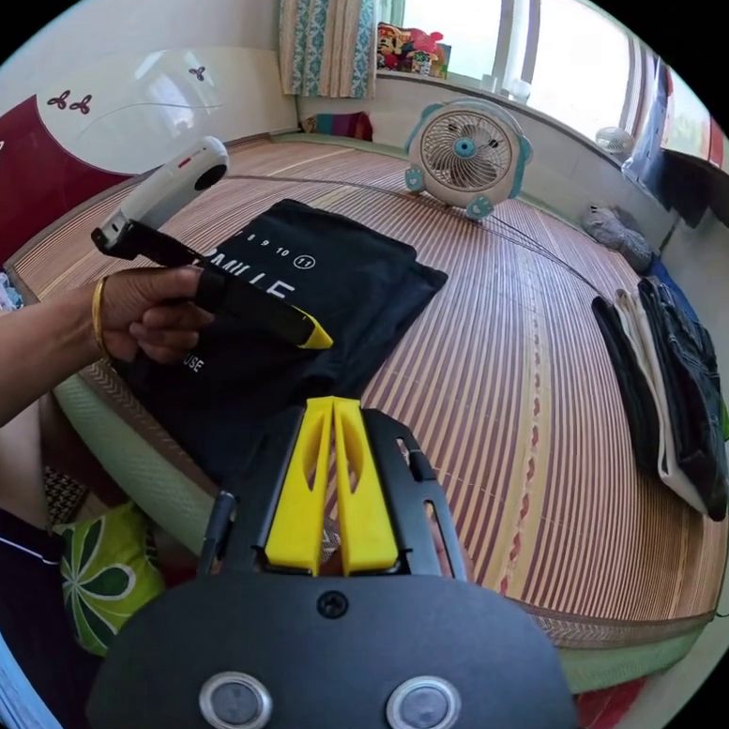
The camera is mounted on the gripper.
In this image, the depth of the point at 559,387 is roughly 31.5 centimetres.
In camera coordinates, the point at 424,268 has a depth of 39.9 centimetres.
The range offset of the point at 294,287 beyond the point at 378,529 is 28.0 centimetres.
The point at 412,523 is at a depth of 6.3 centimetres.
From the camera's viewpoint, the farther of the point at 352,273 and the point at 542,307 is the point at 542,307.
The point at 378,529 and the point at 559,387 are 37.1 centimetres apart.
